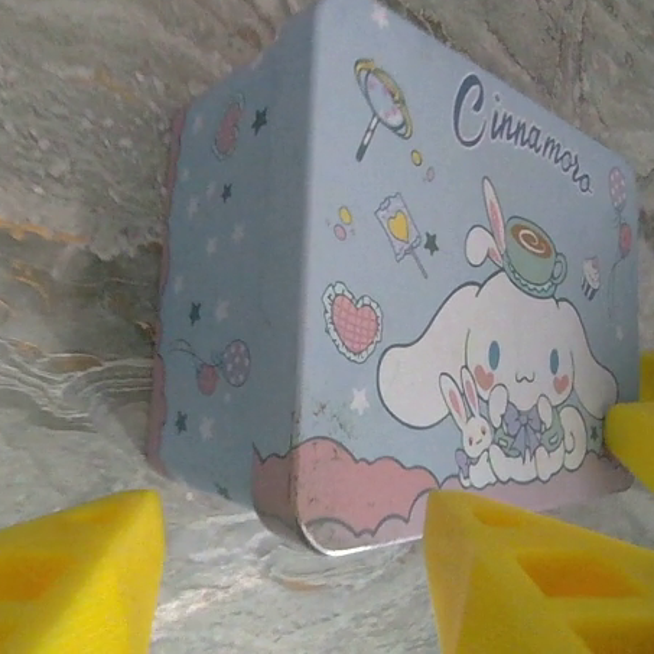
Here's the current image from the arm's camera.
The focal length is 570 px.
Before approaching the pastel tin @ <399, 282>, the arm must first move 0.025 m right and 0.019 m up.
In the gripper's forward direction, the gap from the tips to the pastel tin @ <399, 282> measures 0.057 m.
